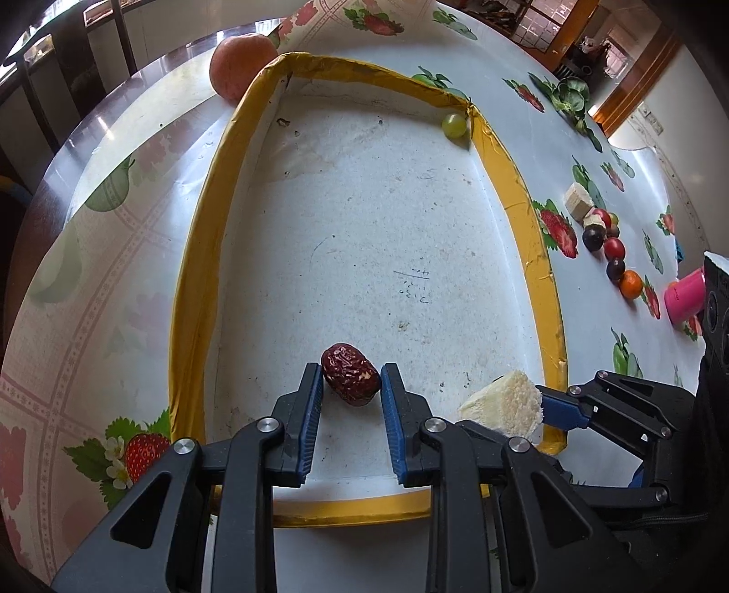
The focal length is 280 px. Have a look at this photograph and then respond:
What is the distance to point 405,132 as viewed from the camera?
0.694 ft

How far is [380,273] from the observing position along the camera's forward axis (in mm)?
155

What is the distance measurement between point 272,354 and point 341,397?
3.8cm

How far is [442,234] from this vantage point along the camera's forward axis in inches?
6.93

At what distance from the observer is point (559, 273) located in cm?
19.7

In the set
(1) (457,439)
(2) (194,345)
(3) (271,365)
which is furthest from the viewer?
(3) (271,365)

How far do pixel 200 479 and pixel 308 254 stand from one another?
0.120 metres

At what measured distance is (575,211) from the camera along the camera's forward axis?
0.233 metres

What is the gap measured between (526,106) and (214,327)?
1.514 feet

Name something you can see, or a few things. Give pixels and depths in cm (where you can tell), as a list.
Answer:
- grape [454, 126]: 20.9 cm
- tray [524, 219]: 16.1 cm
- bench [492, 55]
- apple [237, 66]

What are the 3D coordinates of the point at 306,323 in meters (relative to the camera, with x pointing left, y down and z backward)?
(0.022, 0.012, -0.137)

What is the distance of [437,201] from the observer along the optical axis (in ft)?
0.614

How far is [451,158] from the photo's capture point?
211 mm

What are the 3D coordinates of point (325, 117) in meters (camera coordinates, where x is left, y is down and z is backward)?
(0.021, -0.150, -0.196)

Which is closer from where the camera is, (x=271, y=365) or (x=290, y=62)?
(x=271, y=365)

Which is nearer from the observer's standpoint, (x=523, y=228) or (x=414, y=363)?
(x=414, y=363)

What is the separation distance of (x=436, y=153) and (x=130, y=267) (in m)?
0.242

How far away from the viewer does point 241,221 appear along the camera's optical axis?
0.148 m
